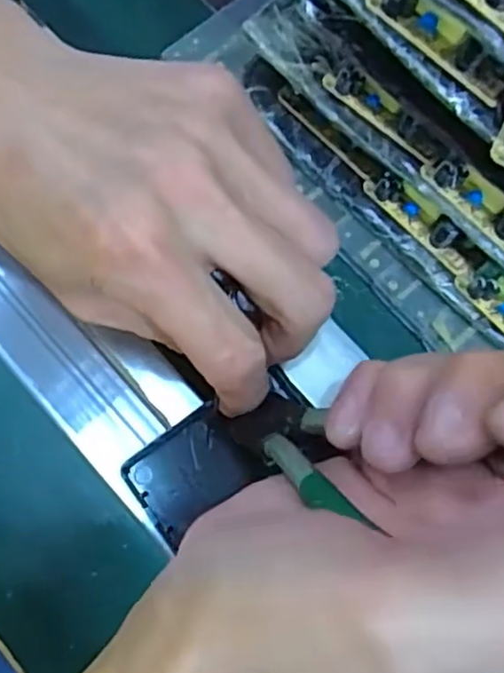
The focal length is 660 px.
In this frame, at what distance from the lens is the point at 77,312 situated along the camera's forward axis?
0.223 m

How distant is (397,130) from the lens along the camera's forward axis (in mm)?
311

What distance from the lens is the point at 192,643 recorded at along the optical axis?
0.155m

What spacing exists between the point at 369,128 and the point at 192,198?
0.519 feet

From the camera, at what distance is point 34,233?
193 mm

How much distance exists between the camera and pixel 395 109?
0.313 m

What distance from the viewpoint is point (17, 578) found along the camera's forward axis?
0.293 metres

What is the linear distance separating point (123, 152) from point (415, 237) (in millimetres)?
186

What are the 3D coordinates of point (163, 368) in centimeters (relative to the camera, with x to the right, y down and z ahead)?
(-3.9, 1.4, 27.0)

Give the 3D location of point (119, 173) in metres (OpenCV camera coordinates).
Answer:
(-0.038, -0.044, 0.181)

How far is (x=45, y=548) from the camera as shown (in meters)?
0.300

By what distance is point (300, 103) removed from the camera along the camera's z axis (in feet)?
1.108

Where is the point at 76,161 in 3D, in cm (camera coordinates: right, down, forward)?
(-5.1, -4.9, 18.3)

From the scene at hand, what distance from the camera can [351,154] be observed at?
334 mm
